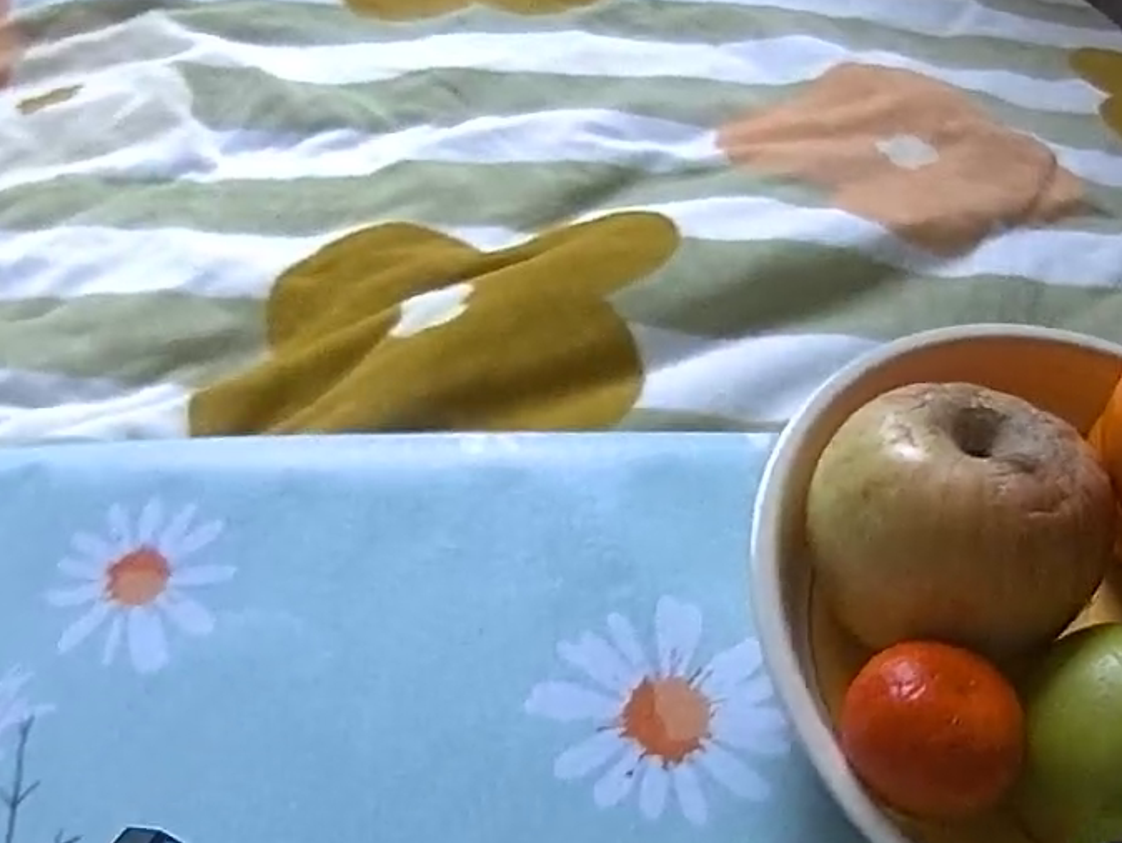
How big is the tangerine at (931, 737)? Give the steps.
Real span ~ 3.6 cm
Opposite edges: (931, 642), (931, 818)
Span in the image = 818 - 642 = 176 px
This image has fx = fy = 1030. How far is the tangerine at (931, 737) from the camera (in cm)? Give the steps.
Depth = focal length * real span / span in the image = 1030 * 3.6 / 176 = 21.1 cm
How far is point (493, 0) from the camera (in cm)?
82.6
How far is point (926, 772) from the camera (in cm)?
19.3
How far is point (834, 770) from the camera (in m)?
0.202
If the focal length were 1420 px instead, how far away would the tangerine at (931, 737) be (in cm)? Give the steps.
Depth = focal length * real span / span in the image = 1420 * 3.6 / 176 = 29.0 cm
